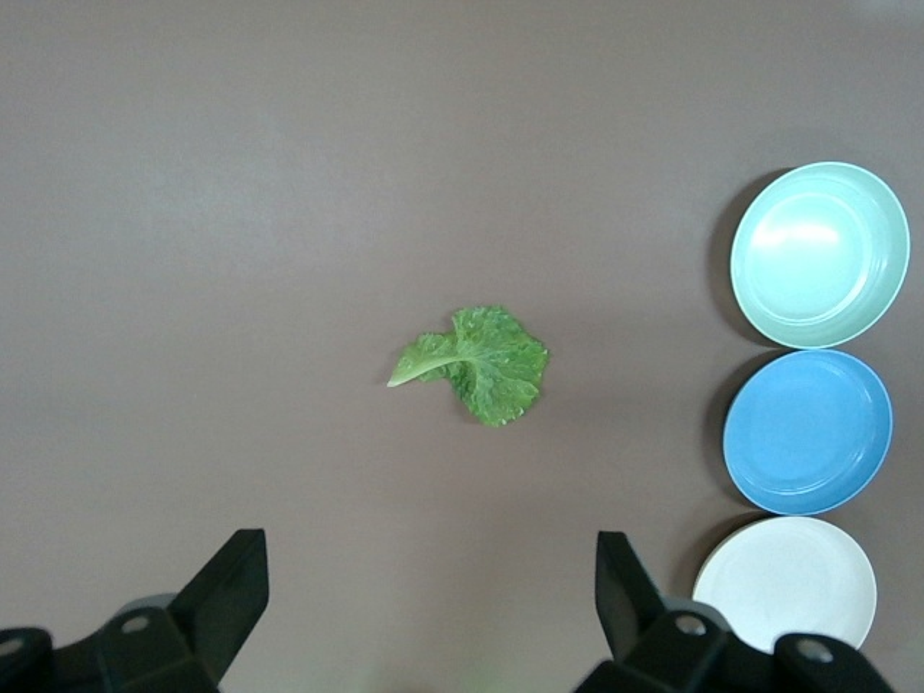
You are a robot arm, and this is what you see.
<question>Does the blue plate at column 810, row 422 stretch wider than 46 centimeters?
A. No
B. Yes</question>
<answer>A</answer>
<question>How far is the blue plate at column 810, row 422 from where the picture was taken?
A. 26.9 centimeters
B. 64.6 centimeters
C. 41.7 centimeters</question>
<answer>B</answer>
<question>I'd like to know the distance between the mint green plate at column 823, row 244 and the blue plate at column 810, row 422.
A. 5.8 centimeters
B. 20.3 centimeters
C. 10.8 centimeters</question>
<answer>B</answer>
